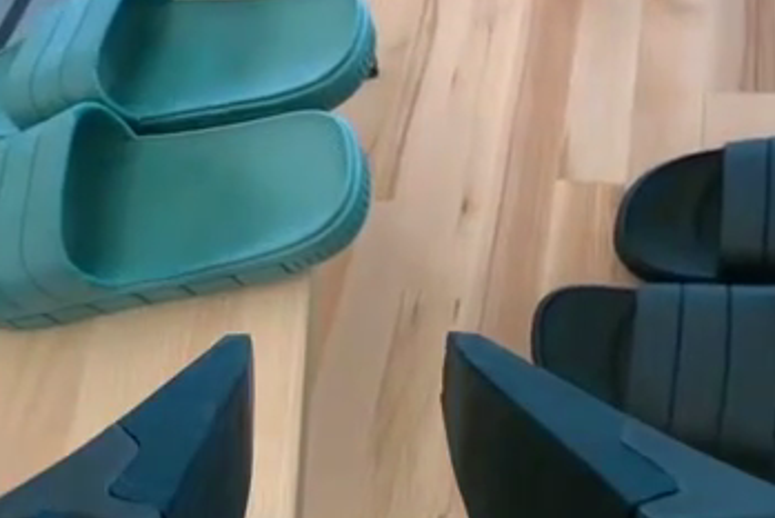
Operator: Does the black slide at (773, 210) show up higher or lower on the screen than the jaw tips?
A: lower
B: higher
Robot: B
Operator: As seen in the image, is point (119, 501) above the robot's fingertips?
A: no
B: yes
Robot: A
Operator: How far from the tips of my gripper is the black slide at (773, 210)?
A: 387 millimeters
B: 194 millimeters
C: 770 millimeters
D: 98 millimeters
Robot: A
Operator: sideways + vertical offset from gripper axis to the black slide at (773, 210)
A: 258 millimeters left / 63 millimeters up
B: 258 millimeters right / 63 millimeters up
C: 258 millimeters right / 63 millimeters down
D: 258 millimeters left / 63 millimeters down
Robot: C
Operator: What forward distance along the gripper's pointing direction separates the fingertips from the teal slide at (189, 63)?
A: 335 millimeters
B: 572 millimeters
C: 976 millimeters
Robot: A
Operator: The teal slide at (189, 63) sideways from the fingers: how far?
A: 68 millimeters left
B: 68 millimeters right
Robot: A
